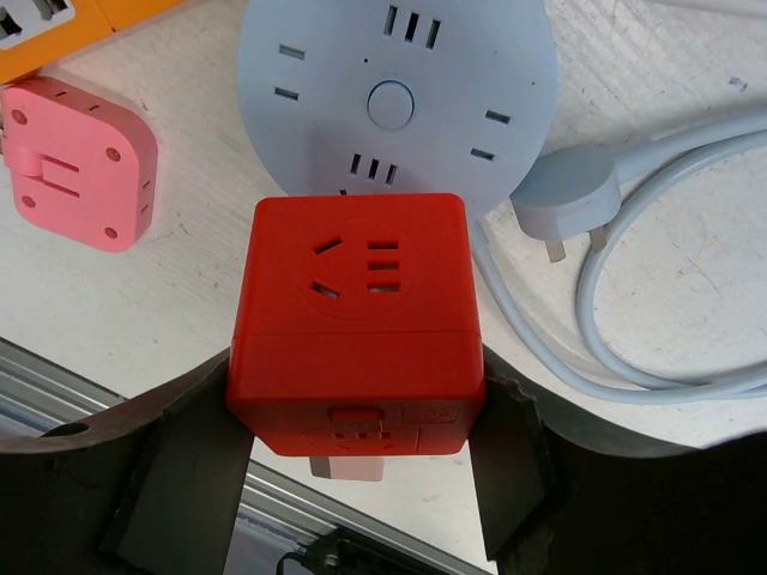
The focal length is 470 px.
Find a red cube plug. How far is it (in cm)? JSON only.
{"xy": [357, 324], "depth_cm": 10.9}
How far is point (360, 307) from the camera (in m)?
0.112
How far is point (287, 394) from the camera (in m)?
0.102
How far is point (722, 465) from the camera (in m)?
0.039
